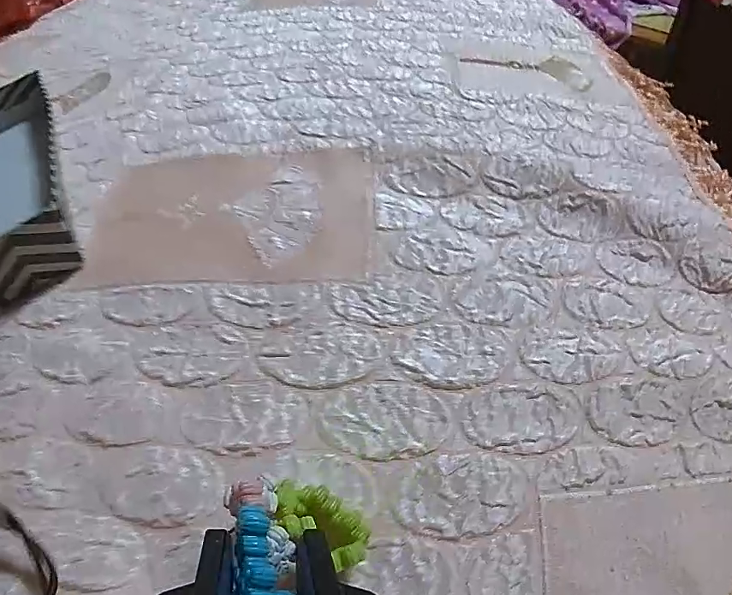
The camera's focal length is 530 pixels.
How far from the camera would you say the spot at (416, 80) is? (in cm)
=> 34.9 centimeters
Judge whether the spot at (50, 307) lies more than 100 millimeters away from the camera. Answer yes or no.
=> yes
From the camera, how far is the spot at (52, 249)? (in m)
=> 0.210 meters
